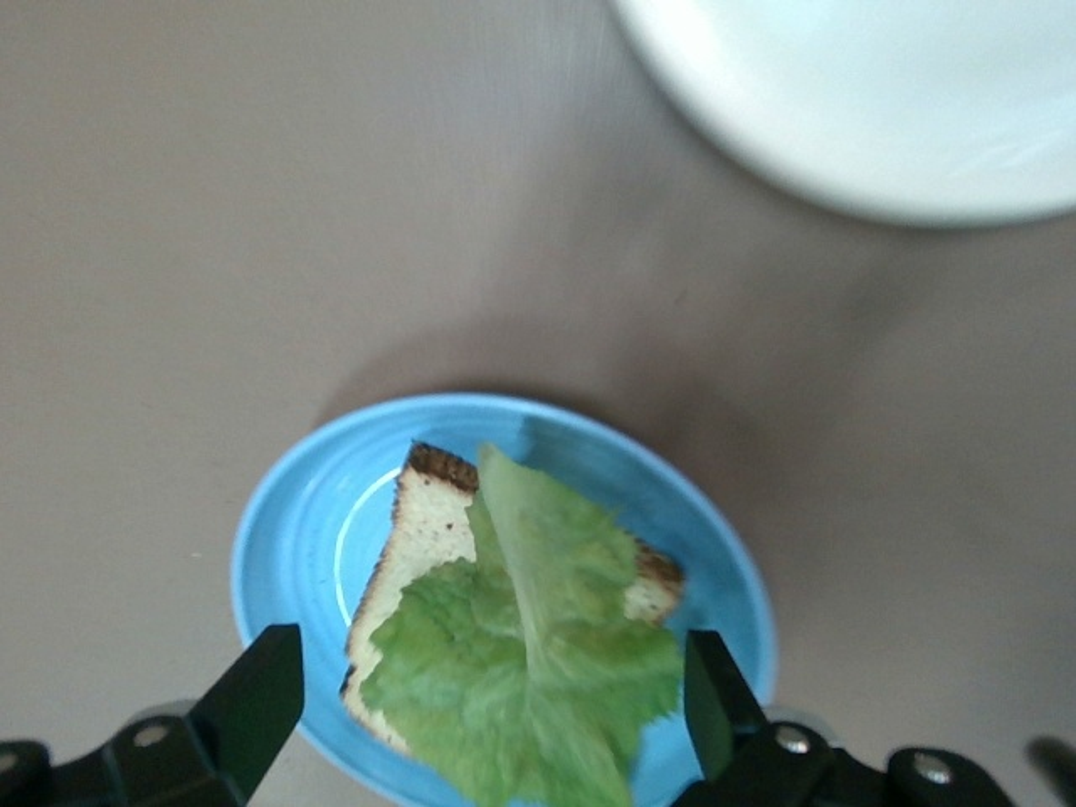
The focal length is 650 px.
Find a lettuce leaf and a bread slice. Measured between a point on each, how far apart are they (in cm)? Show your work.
Lettuce leaf: at (516, 680), depth ~ 22.9 cm
Bread slice: at (434, 483), depth ~ 22.7 cm
Difference across the image ~ 7.5 cm
Depth difference = 22.9 - 22.7 = 0.2 cm
Distance = sqrt(difference across the image**2 + depth difference**2) = sqrt(7.5**2 + 0.2**2) = 7.5 cm
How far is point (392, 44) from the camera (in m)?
0.192
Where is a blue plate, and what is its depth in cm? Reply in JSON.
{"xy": [315, 522], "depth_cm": 24.4}
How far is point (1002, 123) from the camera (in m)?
0.167
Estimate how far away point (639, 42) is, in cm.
16.1
